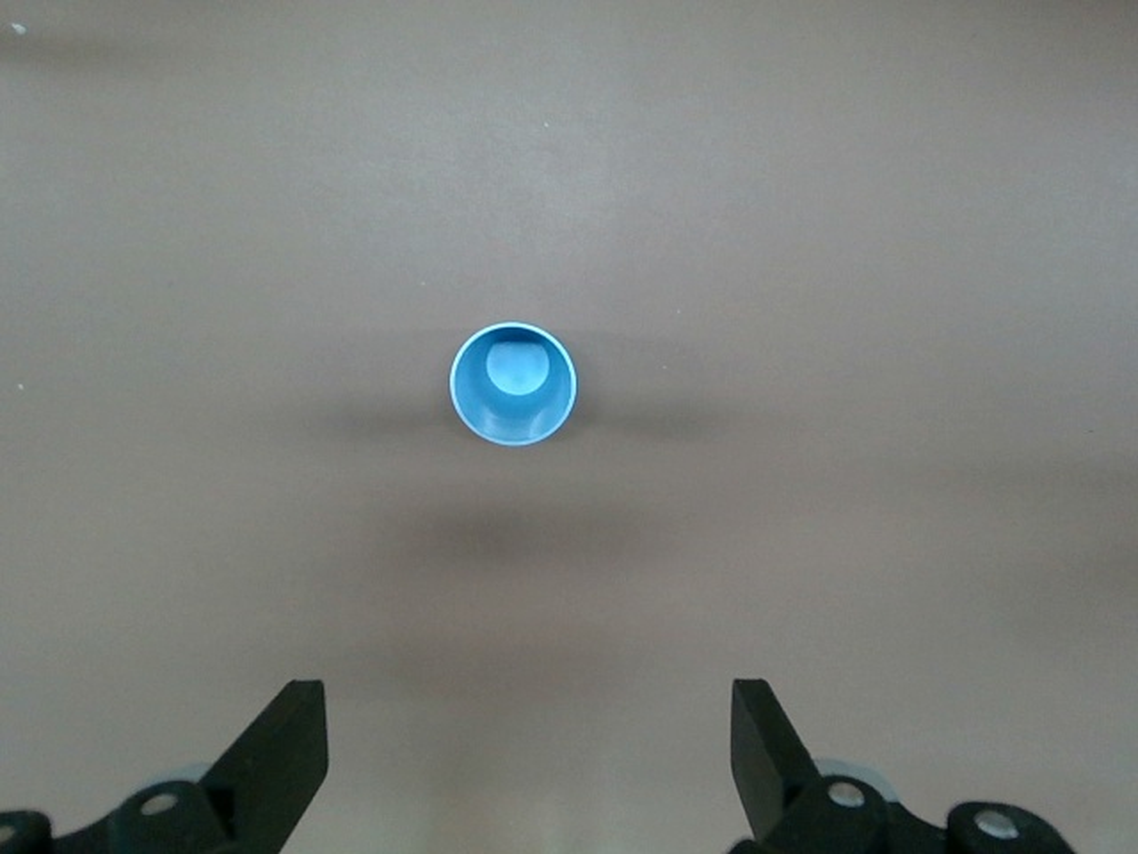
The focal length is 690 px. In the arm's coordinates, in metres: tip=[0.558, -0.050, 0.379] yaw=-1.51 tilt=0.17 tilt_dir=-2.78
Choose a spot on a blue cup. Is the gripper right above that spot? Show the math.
Blue cup: at (511, 374)
Where the gripper would land: (534, 397)
Gap right in the picture ~ -0.017 m
Gap up in the picture ~ 0.014 m
Picture right, in the arm's axes = (cos(yaw), sin(yaw)) = (cos(-1.51), sin(-1.51)) = (0.061, -0.998)
Picture up, in the arm's axes = (-sin(yaw), cos(yaw)) = (0.998, 0.061)
Move = gap right * picture right + gap up * picture up = -0.017 * (0.061, -0.998) + 0.014 * (0.998, 0.061) = (0.013, 0.018) m
Target = tip + move = (0.558, -0.050) + (0.013, 0.018) = (0.571, -0.032) m
Distance to move = sqrt(0.013**2 + 0.018**2) = 0.022 m
Lined up (within 0.02 m)? 0.022 >= 0.02, so no
